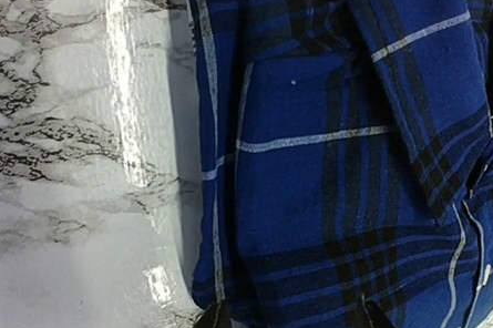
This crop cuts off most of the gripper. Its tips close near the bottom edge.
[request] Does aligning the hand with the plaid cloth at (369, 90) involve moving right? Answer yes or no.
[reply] yes
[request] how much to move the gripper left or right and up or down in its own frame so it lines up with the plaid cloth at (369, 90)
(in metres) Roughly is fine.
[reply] right by 0.03 metres / up by 0.04 metres
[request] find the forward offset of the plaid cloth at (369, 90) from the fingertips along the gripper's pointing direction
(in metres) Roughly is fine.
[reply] 0.07 metres
